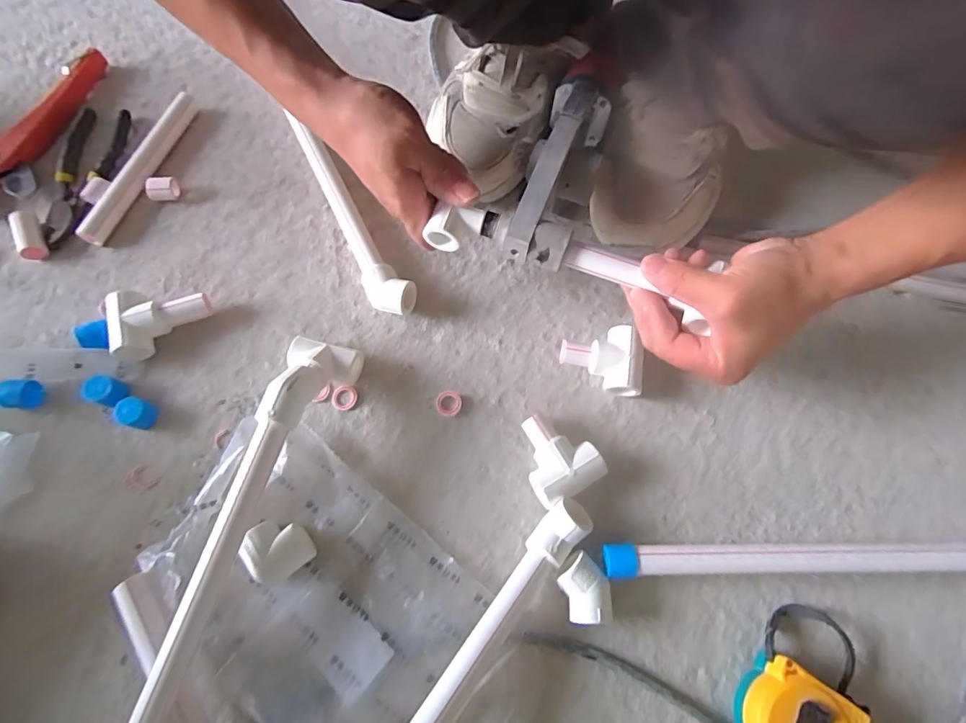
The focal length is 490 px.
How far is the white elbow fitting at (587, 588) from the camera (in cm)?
34.7
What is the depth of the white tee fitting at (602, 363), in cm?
40.7
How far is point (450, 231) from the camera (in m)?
0.362
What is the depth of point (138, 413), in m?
0.377
